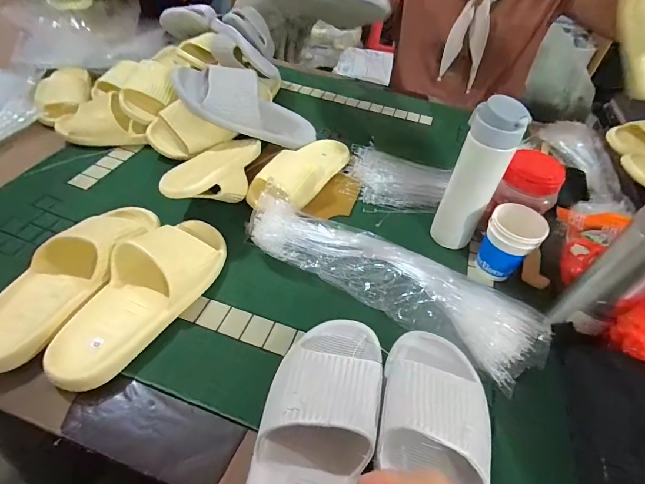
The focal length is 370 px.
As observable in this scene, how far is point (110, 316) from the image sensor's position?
428 mm

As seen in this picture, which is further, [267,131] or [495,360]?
[267,131]

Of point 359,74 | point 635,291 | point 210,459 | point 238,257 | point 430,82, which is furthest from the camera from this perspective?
point 359,74

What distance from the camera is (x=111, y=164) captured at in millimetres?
685

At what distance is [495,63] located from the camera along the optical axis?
3.120 feet

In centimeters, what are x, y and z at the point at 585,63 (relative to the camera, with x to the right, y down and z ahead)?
(86.3, -58.4, 119.9)

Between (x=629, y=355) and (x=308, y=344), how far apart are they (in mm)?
357

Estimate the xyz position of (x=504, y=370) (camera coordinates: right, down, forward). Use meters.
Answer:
(0.213, 0.151, 0.430)

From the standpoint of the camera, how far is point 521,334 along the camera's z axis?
44.2 cm

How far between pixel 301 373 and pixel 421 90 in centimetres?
88.4

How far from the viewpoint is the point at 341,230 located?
55.5 centimetres

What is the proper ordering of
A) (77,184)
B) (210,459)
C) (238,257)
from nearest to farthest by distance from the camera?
(210,459), (238,257), (77,184)

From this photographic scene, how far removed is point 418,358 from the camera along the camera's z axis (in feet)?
1.390

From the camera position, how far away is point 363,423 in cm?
33.2

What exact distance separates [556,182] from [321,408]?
0.449 metres

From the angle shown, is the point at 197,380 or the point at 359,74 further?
the point at 359,74

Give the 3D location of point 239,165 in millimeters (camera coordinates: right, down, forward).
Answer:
(-141, -132, 637)

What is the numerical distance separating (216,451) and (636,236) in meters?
0.481

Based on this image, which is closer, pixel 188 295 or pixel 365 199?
pixel 188 295

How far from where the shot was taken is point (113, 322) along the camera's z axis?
0.424 m

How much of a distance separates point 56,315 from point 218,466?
0.832 feet

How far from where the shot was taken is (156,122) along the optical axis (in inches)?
27.14

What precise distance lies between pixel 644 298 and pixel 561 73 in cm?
111.1
